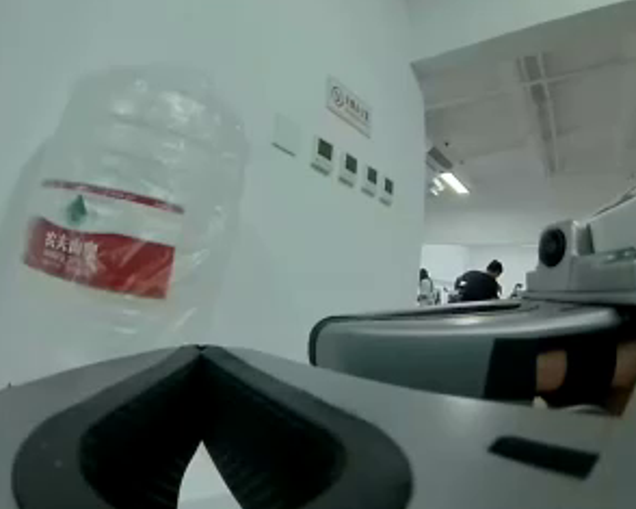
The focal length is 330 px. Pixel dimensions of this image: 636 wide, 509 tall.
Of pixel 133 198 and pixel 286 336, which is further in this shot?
pixel 286 336

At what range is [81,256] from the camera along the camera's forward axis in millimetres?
246

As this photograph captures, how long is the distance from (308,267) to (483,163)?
18.844ft

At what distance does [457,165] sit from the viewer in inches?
218.54

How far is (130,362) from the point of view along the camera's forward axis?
89 millimetres

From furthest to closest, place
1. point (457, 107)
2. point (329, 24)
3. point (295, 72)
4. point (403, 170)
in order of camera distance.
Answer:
point (457, 107) → point (403, 170) → point (329, 24) → point (295, 72)

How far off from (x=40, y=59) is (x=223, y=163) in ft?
1.17

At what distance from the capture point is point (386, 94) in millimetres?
1229

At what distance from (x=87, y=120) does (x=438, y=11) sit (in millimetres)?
1767

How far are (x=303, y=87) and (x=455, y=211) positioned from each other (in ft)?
21.09

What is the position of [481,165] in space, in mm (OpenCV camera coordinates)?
(2882, -1409, 5676)

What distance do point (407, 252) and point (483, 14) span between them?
1.11m

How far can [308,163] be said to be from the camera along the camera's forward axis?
0.85 m

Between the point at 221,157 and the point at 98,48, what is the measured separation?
1.115ft

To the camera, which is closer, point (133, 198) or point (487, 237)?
point (133, 198)

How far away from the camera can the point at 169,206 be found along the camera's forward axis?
0.29m

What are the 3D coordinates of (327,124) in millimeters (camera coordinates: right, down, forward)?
(42, -368, 916)

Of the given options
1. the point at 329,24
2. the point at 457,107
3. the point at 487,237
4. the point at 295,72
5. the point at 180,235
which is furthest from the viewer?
the point at 487,237

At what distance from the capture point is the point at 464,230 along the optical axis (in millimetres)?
6595

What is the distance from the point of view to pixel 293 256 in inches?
32.04

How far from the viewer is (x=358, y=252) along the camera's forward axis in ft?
3.47

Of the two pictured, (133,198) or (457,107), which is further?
(457,107)

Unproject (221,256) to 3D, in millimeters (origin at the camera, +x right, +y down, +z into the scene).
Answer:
(-106, 4, 359)
